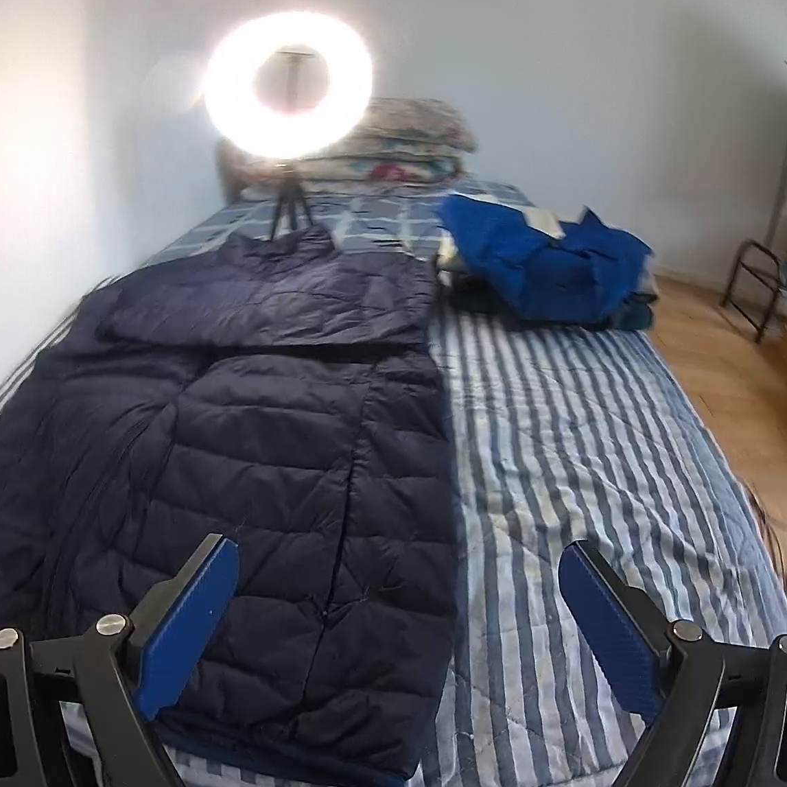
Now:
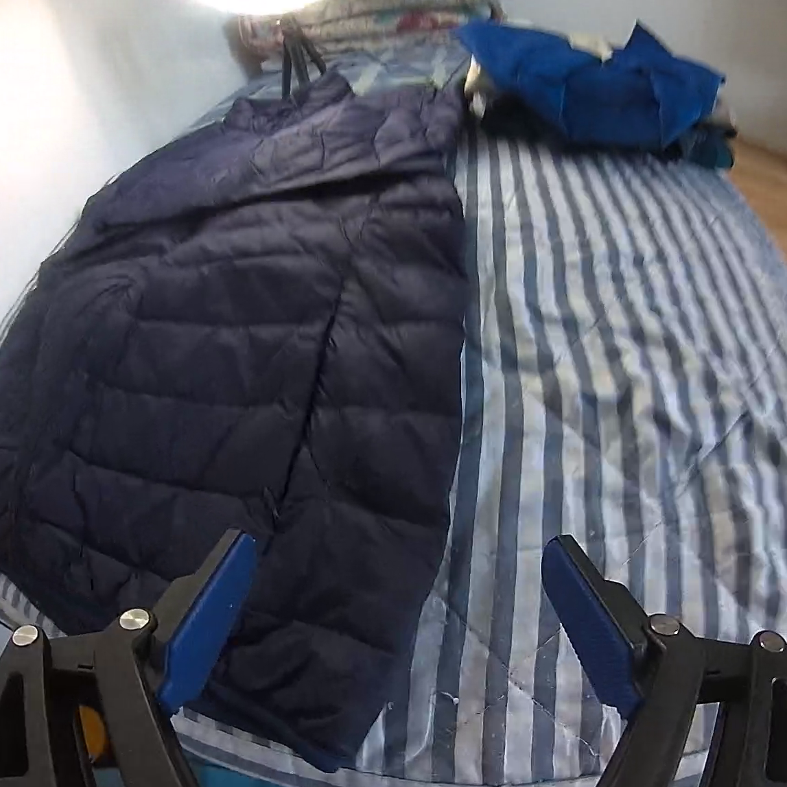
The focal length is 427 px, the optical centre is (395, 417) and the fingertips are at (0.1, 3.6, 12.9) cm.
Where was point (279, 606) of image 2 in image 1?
[336, 679]
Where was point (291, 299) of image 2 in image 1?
[317, 449]
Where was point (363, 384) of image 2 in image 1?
[384, 520]
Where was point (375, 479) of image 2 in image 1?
[401, 586]
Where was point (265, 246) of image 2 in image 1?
[288, 399]
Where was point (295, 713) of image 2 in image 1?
[364, 753]
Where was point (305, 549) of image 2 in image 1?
[354, 638]
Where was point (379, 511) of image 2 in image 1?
[406, 608]
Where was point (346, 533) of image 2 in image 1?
[384, 624]
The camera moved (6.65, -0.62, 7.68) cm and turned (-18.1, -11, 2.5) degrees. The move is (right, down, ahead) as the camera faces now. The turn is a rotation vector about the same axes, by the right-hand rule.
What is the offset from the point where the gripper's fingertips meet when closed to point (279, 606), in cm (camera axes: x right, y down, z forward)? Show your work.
In image 1: (336, 679)
Lens distortion: large, but it mostly cancels out here
Without the rotation = (336, 679) rotated by (18.1, 11, -2.5) degrees = (428, 518)
Parallax in x = 428 - 279 = 149 px
Pixels from centre = 428 - 395 = 33 px
Depth = (focal length · move right - pixels from centre · move ahead) / parallax = (427 · 6.65 - 33 · 7.68) / 149 = (2839.55 - 253.44) / 149 = 2586.11 / 149 = 17.4 cm
Right of the camera ≈ -5.2 cm
Down from the camera ≈ 8.5 cm
Offset = (right, down, depth) - fingertips = (-5.2, 8.5, 17.4) - (0.1, 3.6, 12.9) = (-5.3, 4.9, 4.5) cm
Between the fingers? no
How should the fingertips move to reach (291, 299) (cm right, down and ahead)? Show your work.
In image 1: (317, 449)
Lens distortion: small
Without the rotation = (317, 449) rotated by (18.1, 11, -2.5) degrees = (398, 314)
Parallax in x = 398 - 291 = 107 px
Pixels from centre = 398 - 395 = 3 px
Depth = (focal length · move right - pixels from centre · move ahead) / parallax = (427 · 6.65 - 3 · 7.68) / 107 = (2839.55 - 23.04) / 107 = 2816.51 / 107 = 26.3 cm
Right of the camera ≈ -6.7 cm
Down from the camera ≈ -7.7 cm
Offset = (right, down, depth) - fingertips = (-6.7, -7.7, 26.3) - (0.1, 3.6, 12.9) = (-6.8, -11.3, 13.4) cm
Between the fingers? no
